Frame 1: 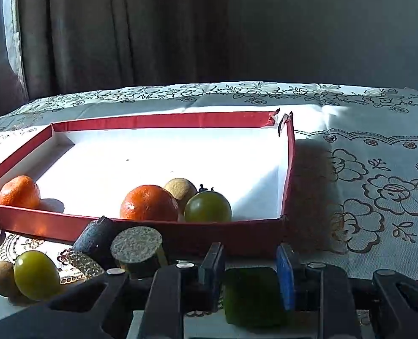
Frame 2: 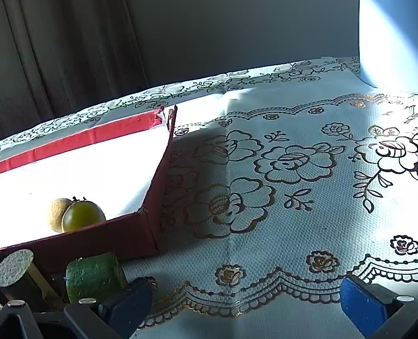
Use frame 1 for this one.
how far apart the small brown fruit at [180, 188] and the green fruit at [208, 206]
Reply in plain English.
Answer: ~4.0 centimetres
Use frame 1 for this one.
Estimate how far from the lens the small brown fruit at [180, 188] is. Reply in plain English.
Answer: About 24.9 centimetres.
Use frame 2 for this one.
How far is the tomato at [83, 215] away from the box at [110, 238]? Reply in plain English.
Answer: Around 3.4 centimetres.
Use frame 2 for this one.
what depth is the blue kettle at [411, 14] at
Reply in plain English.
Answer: Around 32.1 centimetres.
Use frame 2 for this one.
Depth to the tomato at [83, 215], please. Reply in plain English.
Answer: The camera is 20.9 centimetres from the tomato at [83, 215].
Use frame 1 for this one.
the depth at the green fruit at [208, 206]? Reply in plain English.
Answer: Its depth is about 21.7 centimetres.
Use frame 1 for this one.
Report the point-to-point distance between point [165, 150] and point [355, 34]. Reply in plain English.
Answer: Around 101.6 centimetres.
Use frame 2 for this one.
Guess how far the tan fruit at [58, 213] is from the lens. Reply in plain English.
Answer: It's 23.4 centimetres away.
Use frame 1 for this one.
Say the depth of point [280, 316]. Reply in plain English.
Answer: Point [280, 316] sits about 15.4 centimetres away.
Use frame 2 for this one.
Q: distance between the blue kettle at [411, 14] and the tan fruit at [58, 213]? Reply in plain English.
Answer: It's about 44.3 centimetres.
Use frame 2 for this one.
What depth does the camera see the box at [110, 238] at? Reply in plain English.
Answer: Its depth is about 18.9 centimetres.
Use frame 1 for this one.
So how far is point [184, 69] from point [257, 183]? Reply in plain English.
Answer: Looks like 99.0 centimetres.
